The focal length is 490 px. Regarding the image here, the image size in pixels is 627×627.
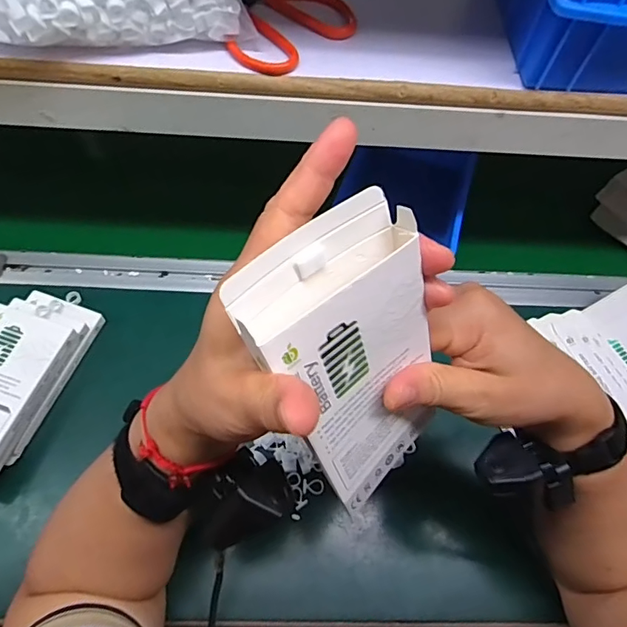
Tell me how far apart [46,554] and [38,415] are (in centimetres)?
16.5

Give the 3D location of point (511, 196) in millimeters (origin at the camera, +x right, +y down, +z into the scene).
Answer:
(263, -156, 648)

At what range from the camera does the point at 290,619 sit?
386 millimetres

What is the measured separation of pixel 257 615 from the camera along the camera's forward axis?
0.387 meters

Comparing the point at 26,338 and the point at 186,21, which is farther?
the point at 26,338

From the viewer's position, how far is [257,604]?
0.393m

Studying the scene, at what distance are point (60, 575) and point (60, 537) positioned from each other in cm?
2.7

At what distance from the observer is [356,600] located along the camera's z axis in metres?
0.394

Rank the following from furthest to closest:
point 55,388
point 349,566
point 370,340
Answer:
point 55,388 > point 349,566 > point 370,340

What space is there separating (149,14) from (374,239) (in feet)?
0.797

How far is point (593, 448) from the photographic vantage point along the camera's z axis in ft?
0.909

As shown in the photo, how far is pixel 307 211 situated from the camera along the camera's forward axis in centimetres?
19.3

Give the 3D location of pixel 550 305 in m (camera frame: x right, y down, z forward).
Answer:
(0.260, -0.009, 0.535)

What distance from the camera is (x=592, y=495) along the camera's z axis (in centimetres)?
29.8

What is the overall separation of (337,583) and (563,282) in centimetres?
39.9

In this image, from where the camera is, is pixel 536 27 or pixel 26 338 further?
pixel 26 338

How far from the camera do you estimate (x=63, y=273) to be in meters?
0.523

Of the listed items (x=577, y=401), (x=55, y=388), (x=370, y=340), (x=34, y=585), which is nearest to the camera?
(x=370, y=340)

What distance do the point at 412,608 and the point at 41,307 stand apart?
1.379ft

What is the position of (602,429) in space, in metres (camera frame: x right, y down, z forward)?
(0.161, 0.065, 0.272)

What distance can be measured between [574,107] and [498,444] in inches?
10.04

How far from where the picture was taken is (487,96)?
13.86 inches

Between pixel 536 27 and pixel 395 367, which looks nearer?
pixel 395 367
